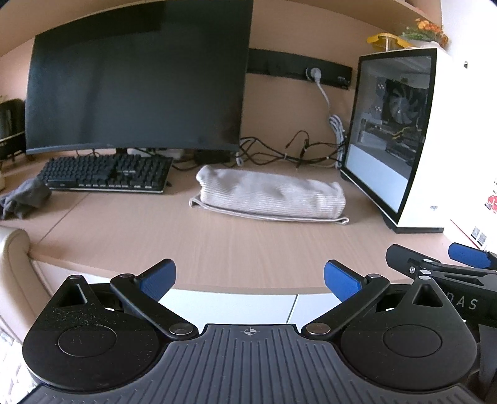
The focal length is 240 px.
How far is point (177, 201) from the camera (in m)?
0.48
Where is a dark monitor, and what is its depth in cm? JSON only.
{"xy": [151, 75], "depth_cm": 47.1}
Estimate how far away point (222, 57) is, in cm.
46.8
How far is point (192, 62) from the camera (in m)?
0.47
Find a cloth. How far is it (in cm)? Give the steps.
Pixel: (237, 192)
Opposite edges: (201, 188), (344, 206)
Span in the image = √((344 − 201)² + (206 − 188)²) = 144 px
True span ≈ 27.8 cm
Distance from the camera = focal length × true span ÷ span in the image = 240 × 27.8 ÷ 144 = 46.3 cm
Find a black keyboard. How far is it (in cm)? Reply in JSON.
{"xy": [123, 173], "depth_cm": 51.0}
